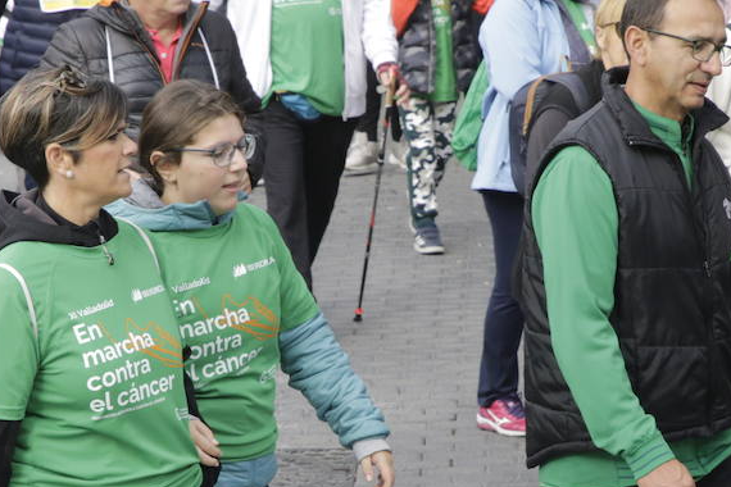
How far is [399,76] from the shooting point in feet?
64.4

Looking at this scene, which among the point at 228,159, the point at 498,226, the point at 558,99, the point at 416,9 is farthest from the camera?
the point at 416,9

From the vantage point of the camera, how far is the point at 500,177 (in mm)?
16349

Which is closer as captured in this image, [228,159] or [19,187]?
[228,159]

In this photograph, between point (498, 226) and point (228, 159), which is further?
point (498, 226)

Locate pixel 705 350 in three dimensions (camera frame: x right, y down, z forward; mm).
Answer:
(705, 222, 9315)

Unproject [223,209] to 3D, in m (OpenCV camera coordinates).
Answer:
(-0.29, -0.07, 9.14)

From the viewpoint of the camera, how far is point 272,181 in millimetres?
18642

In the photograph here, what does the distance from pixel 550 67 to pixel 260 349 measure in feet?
22.4

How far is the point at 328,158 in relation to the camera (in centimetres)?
1878

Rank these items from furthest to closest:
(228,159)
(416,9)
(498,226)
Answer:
(416,9) > (498,226) > (228,159)

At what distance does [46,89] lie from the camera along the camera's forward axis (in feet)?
28.2

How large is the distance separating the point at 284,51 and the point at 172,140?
9270 mm

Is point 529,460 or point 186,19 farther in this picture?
point 186,19

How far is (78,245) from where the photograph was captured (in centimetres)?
854

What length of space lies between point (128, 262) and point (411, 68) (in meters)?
13.5

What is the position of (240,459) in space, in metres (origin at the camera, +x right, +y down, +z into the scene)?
(-0.26, 0.44, 9.25)

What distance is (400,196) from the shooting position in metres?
25.5

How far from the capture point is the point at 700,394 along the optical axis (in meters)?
9.28

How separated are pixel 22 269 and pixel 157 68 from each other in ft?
20.2

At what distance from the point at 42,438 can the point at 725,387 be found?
1.64 meters

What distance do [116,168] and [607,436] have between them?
1.19 metres

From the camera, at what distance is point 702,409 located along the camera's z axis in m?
9.28
